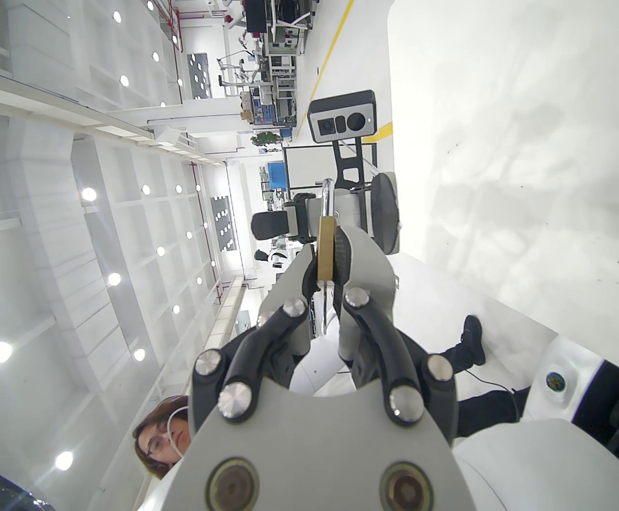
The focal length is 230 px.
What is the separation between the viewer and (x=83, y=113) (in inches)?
103.71

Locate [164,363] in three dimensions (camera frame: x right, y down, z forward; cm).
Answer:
(-289.9, 229.3, 419.8)

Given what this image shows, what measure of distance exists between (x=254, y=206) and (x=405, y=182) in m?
6.278

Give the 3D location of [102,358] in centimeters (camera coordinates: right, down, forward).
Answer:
(-302.7, 162.9, 298.3)

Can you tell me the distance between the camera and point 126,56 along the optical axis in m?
3.757

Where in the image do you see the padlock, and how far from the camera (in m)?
(326, 237), 0.121 m

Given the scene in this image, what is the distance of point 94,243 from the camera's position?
3.195 metres

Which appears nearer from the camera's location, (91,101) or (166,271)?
(91,101)

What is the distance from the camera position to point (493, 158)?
0.335 metres

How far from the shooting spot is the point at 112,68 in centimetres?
341.8

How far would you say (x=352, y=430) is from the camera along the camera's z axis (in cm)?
5.1

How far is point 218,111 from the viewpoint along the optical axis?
4483mm

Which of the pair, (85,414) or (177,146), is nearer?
(85,414)

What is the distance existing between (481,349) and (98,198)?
4868 millimetres

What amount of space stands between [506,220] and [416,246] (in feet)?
0.839

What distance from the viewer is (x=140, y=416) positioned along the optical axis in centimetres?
334.5

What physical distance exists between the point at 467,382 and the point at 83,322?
4.279 m

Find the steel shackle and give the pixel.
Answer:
(329, 195)

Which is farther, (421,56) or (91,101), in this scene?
(91,101)
